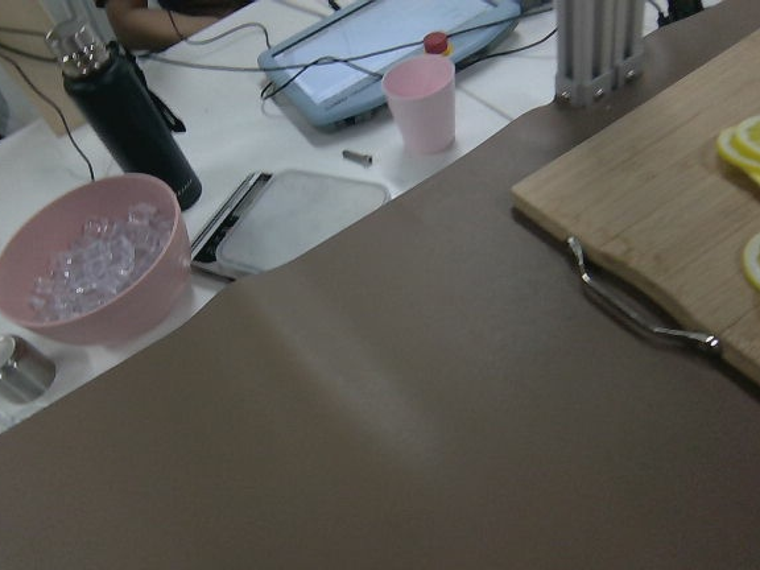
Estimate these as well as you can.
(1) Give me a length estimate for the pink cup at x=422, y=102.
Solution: Around 98 millimetres, longest side.
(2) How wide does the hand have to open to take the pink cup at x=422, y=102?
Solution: 62 millimetres wide.
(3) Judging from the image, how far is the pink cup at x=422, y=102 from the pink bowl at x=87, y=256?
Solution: Estimated: 343 millimetres.
